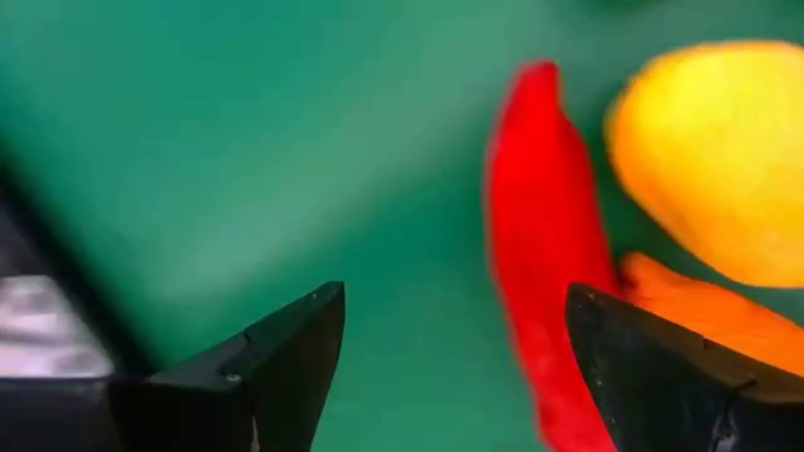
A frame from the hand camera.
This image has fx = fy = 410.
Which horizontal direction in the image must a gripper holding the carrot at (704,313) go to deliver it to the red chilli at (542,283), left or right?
Left
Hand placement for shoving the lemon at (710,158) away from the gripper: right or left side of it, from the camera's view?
Left
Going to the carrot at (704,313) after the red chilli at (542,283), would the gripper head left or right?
Right
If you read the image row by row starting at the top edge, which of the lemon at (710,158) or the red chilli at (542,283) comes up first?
The lemon
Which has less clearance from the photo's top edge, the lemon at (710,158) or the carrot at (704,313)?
The lemon
